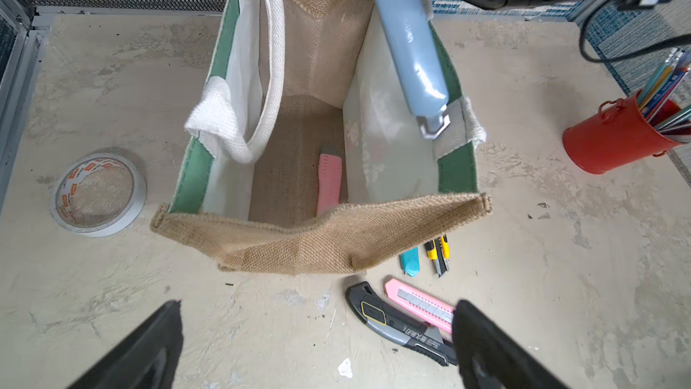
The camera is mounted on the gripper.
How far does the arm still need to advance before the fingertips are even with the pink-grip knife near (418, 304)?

Roughly 0.17 metres.

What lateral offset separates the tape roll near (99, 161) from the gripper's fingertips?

0.27 metres left.

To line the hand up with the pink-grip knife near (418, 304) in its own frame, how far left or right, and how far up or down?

0.13 metres right, then 0.23 metres down.

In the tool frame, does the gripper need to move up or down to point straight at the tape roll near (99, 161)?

Down.

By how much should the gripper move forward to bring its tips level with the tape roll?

Roughly 0.24 metres.

